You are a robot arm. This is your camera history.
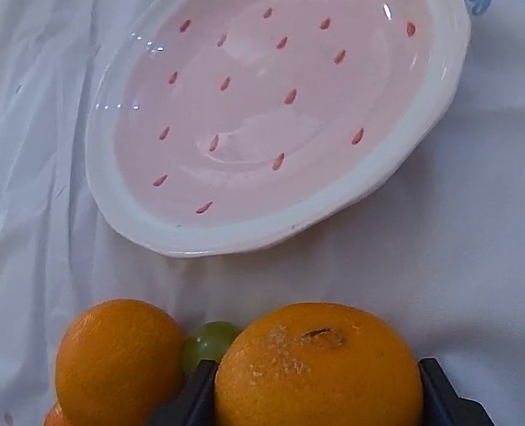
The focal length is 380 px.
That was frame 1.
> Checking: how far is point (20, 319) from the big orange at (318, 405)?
22.1 centimetres
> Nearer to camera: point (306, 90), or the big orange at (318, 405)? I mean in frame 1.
the big orange at (318, 405)
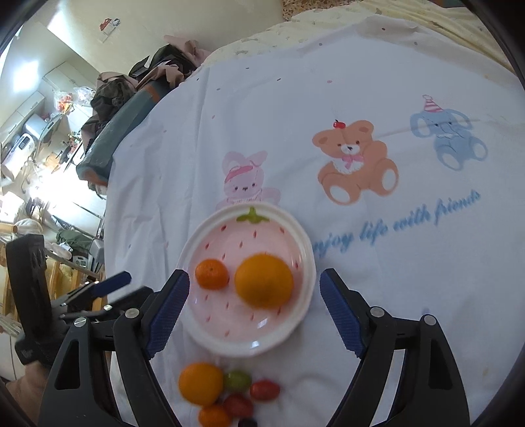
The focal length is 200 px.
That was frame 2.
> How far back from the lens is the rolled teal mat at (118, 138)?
45.8 centimetres
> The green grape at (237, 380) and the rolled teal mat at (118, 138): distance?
62.9 centimetres
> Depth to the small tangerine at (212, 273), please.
25.0 centimetres
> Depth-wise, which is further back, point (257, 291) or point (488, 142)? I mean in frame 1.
point (257, 291)
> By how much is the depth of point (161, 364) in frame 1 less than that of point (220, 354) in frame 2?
8.3 centimetres
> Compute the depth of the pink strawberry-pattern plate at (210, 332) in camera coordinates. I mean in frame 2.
22.6 centimetres
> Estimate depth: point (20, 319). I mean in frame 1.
21.3 centimetres
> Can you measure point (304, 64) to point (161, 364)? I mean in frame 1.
14.8 centimetres
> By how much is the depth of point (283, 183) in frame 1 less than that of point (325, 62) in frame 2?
18.5 centimetres
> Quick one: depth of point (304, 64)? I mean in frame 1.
17.9 centimetres
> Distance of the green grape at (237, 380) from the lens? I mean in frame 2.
17.8 centimetres
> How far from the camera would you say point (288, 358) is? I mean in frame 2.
17.8 centimetres
